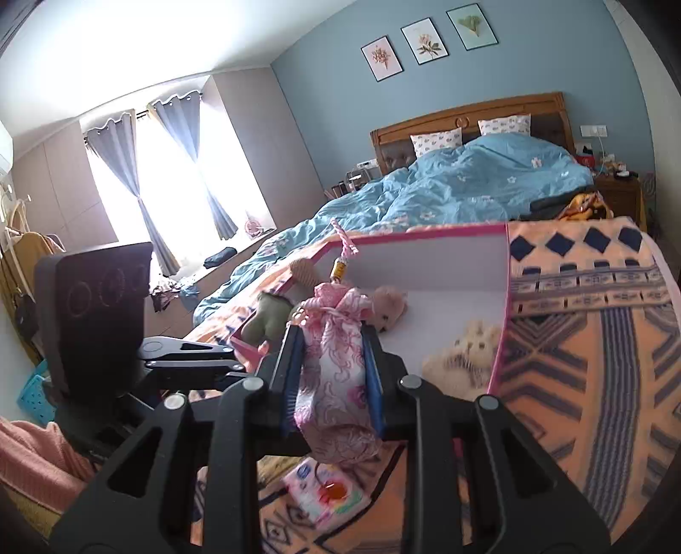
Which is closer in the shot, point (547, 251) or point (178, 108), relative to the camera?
point (547, 251)

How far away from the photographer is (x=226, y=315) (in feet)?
1.994

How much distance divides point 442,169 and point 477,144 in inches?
14.05

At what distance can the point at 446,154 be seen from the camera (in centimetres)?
155.2

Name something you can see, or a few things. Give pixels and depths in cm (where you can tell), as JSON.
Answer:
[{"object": "patterned blanket", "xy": [596, 362]}, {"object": "cream fluffy toy", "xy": [463, 353], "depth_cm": 22.2}, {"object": "blue duvet", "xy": [460, 183], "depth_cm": 111.0}, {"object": "pink brocade pouch", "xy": [334, 375], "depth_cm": 9.7}]

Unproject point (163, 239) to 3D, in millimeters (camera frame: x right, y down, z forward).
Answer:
(-1541, -259, 2052)

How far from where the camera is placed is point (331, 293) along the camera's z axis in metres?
0.127

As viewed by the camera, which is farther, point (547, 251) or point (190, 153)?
point (190, 153)

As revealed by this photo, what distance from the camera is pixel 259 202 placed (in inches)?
100.98

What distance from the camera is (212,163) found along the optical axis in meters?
2.343

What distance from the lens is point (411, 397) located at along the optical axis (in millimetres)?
72

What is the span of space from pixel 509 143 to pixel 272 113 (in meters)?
2.375

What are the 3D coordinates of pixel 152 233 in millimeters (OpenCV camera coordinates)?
(-1616, -305, 1970)

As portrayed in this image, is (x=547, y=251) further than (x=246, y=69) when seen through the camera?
No

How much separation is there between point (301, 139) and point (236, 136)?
0.821 m

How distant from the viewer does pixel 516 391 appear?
0.187 metres

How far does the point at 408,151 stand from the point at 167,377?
7.564 feet

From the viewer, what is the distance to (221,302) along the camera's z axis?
109.8 centimetres
